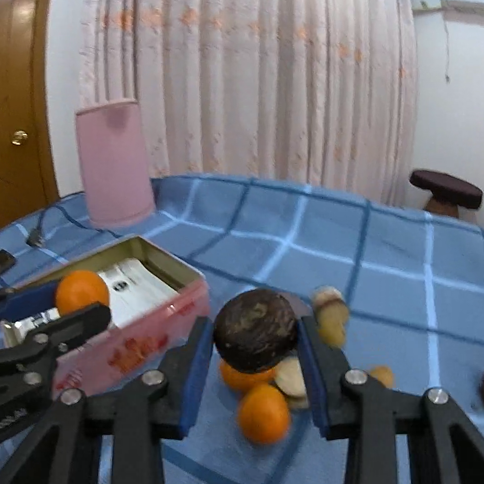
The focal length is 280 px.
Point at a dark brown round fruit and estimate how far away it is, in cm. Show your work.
Location: (256, 324)
Edge pixels: (219, 353), (291, 308)
Apparent size = √((291 − 219)² + (353 − 308)²) = 85 px
True size ≈ 3.6 cm
Depth = focal length × true size / apparent size = 280 × 3.6 / 85 = 11.9 cm
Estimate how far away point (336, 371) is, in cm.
8.2
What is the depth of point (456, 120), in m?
1.718
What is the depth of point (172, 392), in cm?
7.3
